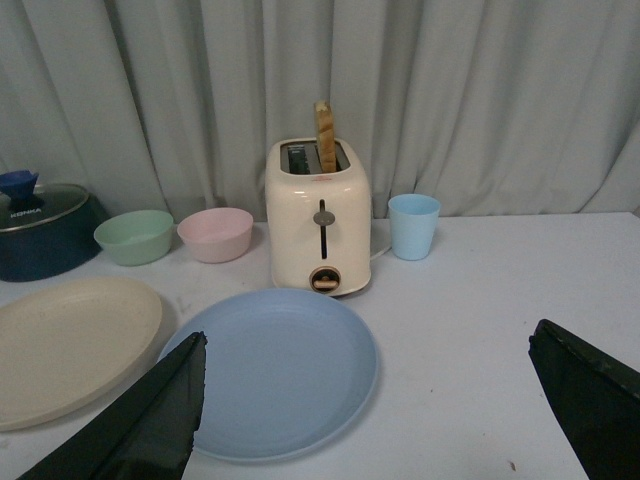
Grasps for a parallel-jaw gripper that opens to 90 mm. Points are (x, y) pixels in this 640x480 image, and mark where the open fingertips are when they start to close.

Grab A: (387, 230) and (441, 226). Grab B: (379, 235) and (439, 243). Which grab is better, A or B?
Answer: A

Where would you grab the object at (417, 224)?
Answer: [[382, 226], [440, 233]]

